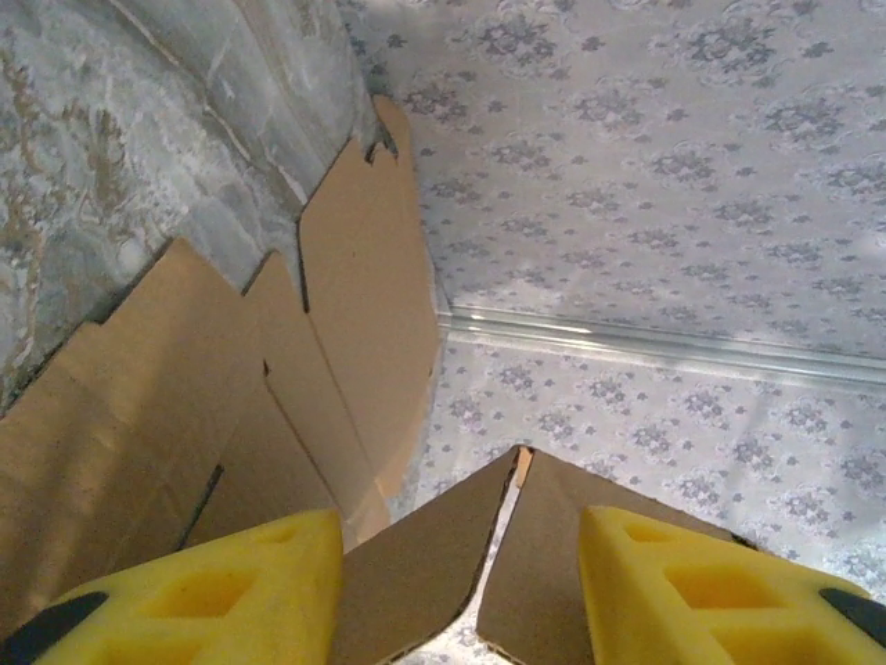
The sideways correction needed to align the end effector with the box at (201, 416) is 111 millimeters left.
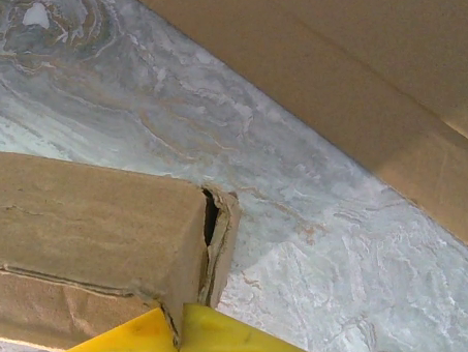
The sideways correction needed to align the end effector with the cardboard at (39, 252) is 30 millimeters left.
